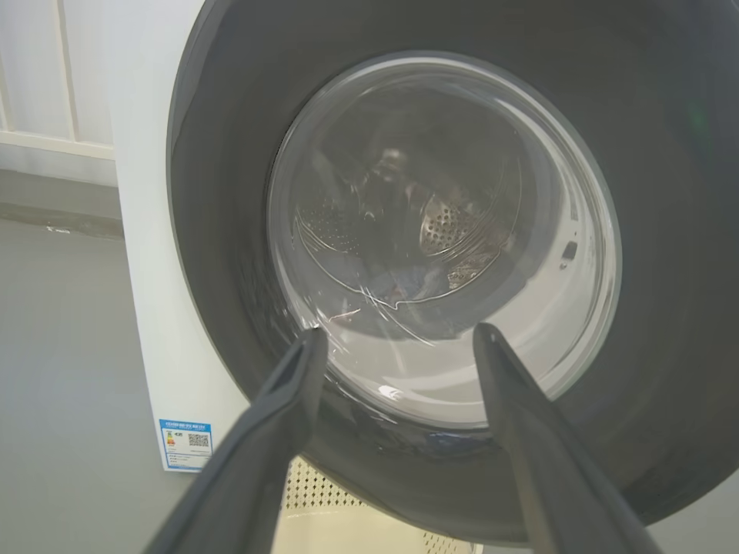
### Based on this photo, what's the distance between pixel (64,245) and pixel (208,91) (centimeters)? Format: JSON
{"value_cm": 93.3}

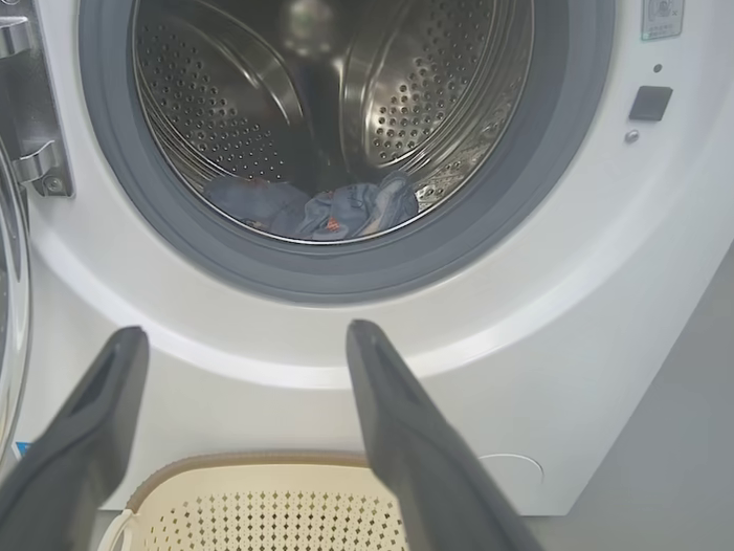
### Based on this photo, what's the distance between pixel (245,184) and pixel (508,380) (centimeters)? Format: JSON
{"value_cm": 34.1}

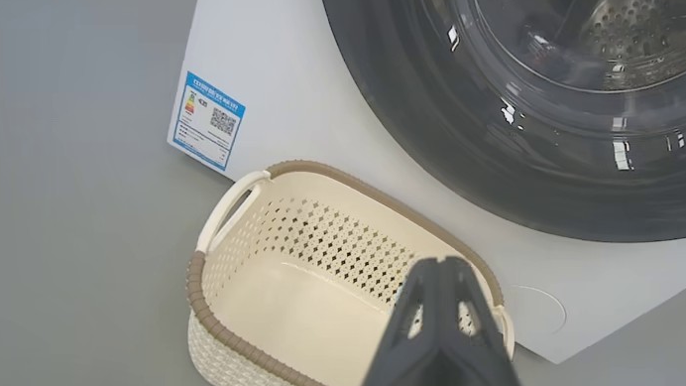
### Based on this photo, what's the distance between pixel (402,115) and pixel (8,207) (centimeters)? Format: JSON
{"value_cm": 36.7}

